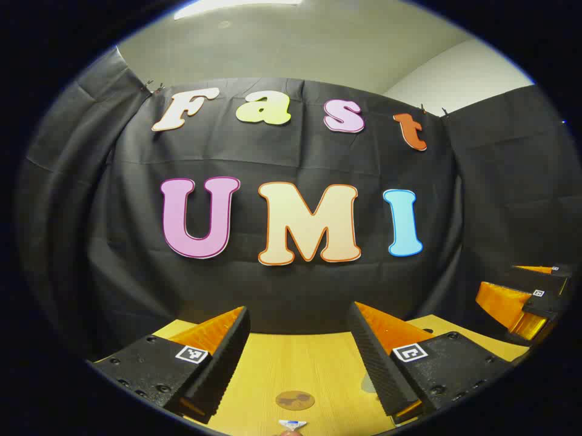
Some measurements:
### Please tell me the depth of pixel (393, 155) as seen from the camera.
Estimated at 68.9 cm.

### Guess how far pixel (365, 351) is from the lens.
8.4 cm or so.

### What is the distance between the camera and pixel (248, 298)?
Somewhere near 60.8 cm.

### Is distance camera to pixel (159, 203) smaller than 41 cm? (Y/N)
N

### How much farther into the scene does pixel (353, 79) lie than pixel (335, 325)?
Around 87.3 cm deeper.

